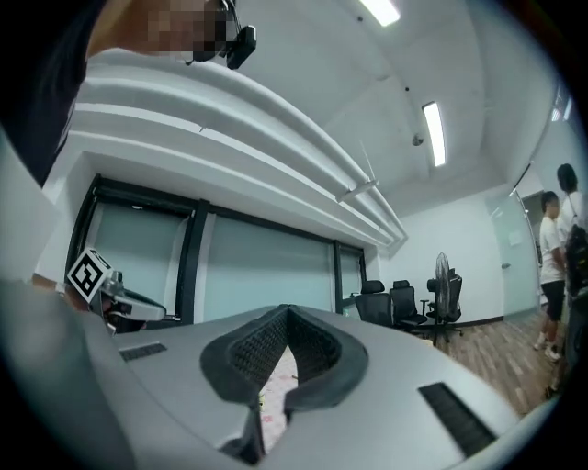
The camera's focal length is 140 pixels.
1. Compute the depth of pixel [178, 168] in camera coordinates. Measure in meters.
0.63 meters
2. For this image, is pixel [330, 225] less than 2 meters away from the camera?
Yes
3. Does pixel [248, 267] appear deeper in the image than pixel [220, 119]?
Yes
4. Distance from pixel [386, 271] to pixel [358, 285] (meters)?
0.74 meters
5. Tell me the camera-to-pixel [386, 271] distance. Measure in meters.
2.33 meters
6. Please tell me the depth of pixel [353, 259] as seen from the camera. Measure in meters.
2.19 meters
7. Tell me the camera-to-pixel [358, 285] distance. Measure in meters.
2.12 meters
